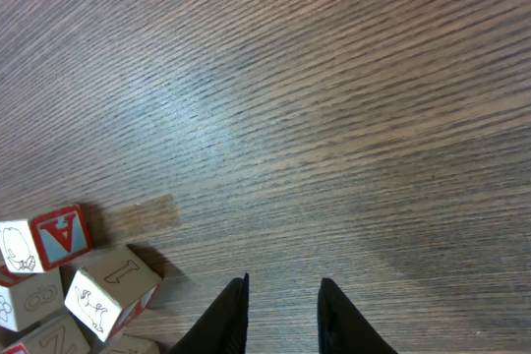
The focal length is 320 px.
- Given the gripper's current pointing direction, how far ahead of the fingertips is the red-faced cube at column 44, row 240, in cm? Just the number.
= 6.2
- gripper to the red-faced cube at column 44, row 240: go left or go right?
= left
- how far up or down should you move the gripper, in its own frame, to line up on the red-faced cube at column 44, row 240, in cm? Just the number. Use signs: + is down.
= 2.7
